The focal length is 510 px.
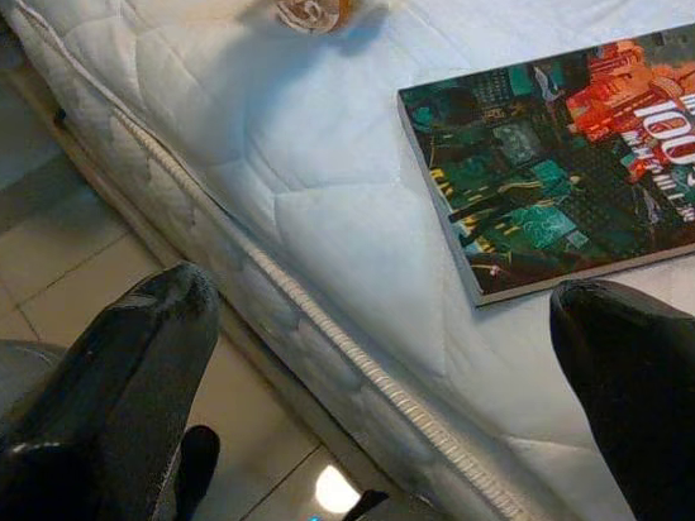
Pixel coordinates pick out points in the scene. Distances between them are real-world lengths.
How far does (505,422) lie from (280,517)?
58.6 cm

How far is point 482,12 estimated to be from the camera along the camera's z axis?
0.346 metres

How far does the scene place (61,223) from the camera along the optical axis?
36.83 inches

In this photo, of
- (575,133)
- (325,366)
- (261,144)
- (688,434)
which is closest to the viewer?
(688,434)

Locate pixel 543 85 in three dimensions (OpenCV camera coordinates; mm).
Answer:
(117, -104, 302)

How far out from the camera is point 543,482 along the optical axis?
24.8cm

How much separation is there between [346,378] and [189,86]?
0.777ft

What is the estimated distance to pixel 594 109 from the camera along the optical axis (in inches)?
11.38

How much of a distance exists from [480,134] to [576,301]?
214 millimetres

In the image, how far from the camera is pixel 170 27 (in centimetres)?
38.2

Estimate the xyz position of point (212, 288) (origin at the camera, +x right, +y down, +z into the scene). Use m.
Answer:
(-0.026, 0.006, 0.100)

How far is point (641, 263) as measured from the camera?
0.245 meters

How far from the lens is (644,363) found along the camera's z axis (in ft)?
0.241

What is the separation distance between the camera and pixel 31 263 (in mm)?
910

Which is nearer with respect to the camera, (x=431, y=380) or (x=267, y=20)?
(x=431, y=380)

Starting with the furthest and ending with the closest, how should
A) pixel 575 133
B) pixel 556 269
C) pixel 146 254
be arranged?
pixel 146 254, pixel 575 133, pixel 556 269

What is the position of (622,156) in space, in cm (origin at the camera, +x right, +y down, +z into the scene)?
(14.7, -5.6, 27.1)

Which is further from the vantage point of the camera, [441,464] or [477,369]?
[441,464]

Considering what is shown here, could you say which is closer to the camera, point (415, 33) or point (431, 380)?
point (431, 380)

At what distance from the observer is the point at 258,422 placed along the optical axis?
2.597ft

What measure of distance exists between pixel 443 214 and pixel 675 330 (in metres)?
0.201

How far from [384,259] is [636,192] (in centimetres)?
13.4

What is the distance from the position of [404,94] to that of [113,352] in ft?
0.893
